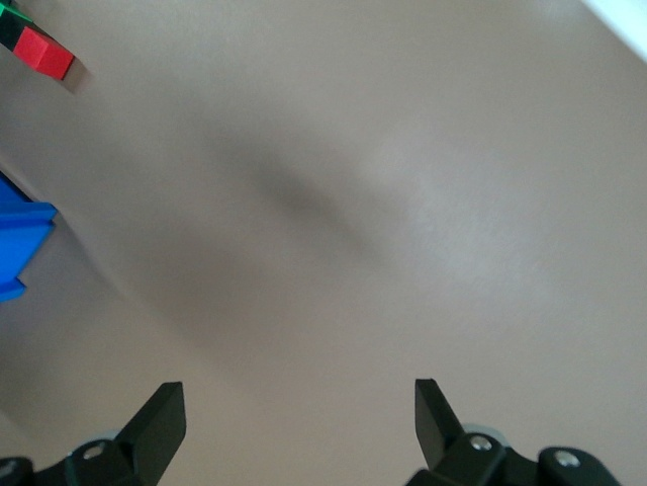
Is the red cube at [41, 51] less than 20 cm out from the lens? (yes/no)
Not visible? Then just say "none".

No

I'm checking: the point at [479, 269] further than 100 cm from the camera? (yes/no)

No

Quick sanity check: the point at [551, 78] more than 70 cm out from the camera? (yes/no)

No

